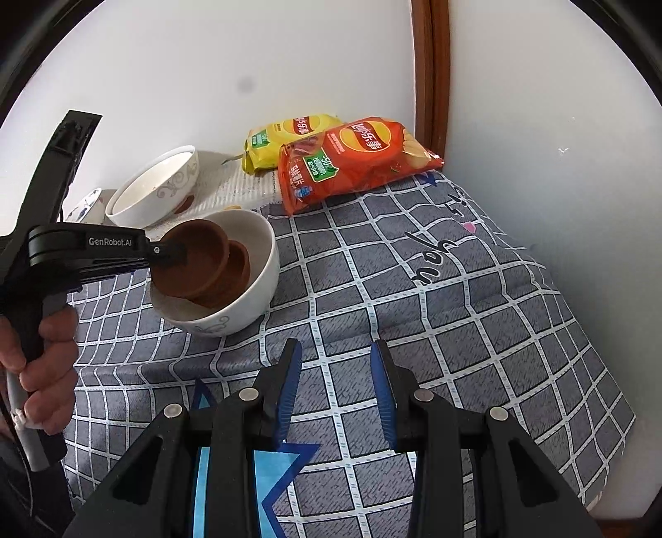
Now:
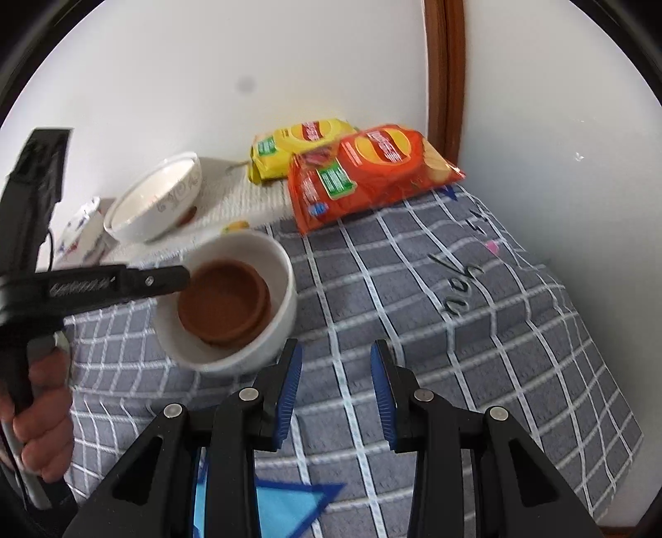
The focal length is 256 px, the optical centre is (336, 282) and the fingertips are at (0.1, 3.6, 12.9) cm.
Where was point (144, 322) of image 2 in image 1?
[140, 299]
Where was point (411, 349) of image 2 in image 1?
[384, 312]
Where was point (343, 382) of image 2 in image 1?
[319, 342]
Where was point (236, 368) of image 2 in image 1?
[221, 325]
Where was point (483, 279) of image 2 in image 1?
[456, 252]
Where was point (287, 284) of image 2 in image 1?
[270, 253]
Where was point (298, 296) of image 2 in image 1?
[282, 268]
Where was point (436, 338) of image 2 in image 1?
[409, 304]
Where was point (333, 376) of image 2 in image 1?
[309, 336]
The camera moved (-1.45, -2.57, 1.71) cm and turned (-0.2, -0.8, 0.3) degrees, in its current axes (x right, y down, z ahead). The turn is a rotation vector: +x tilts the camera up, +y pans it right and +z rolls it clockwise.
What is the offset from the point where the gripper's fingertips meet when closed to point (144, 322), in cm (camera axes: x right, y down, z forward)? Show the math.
In image 1: (140, 299)
Lens distortion: too large to triangulate
Depth by eye ~ 23.2 cm
Right of the camera ~ -22.3 cm
Down from the camera ~ 4.7 cm
Offset = (right, down, depth) - fingertips = (-22.3, 4.7, 23.2) - (0.1, 3.6, 12.9) = (-22.4, 1.1, 10.3) cm
Between the fingers? no
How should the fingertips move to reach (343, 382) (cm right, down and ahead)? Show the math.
In image 1: (319, 342)
Lens distortion: too large to triangulate
Depth by eye ~ 16.5 cm
Right of the camera ~ 0.4 cm
Down from the camera ~ 6.8 cm
Offset = (right, down, depth) - fingertips = (0.4, 6.8, 16.5) - (0.1, 3.6, 12.9) = (0.3, 3.2, 3.6) cm
Between the fingers? no
